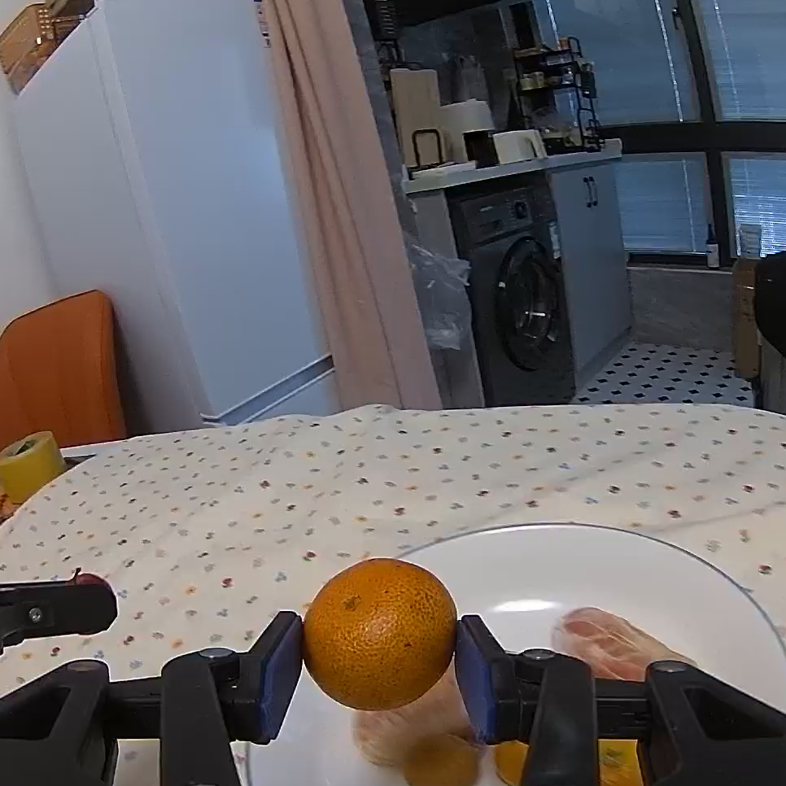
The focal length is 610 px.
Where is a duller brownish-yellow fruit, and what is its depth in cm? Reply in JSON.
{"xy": [380, 625], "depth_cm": 13.4}
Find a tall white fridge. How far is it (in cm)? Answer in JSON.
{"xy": [154, 155], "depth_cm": 91.4}
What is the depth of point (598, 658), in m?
0.225
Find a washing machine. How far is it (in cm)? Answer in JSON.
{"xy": [502, 220], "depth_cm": 168.5}
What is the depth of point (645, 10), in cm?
186.0
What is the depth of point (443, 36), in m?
2.144
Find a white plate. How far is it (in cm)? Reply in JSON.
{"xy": [520, 577], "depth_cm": 28.4}
